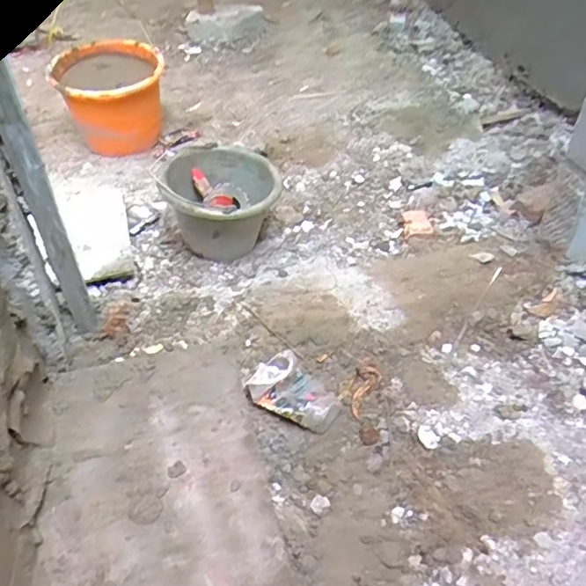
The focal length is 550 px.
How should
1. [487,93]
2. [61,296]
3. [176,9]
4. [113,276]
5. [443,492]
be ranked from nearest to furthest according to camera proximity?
[443,492] < [61,296] < [113,276] < [487,93] < [176,9]

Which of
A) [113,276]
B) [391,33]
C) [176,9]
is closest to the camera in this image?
[113,276]

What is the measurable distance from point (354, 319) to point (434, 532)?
0.39 metres

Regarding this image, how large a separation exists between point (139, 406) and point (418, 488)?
432 mm

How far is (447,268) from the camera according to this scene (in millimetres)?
1094

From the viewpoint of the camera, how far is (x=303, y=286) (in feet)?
3.52

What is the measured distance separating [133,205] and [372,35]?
1407 mm

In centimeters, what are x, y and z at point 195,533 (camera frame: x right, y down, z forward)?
(-12.4, 30.6, 70.4)

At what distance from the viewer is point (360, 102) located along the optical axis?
67.61 inches

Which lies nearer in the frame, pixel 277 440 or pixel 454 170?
pixel 277 440

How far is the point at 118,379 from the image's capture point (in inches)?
34.10

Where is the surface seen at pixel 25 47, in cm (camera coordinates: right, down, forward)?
(-89.9, -82.3, 185.6)

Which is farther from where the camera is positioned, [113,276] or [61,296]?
[113,276]

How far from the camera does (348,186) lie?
1.42m

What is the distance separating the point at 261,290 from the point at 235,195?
20.3 cm

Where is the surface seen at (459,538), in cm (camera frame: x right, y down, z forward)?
(22.9, 33.7, 75.8)

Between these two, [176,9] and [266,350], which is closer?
[266,350]

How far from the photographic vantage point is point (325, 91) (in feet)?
5.87

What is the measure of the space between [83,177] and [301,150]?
23.16 inches

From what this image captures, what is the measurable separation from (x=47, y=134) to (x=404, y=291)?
1.08 meters

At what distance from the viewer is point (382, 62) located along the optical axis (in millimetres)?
2002

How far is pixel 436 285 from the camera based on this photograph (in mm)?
1080

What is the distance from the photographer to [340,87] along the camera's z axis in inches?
71.46
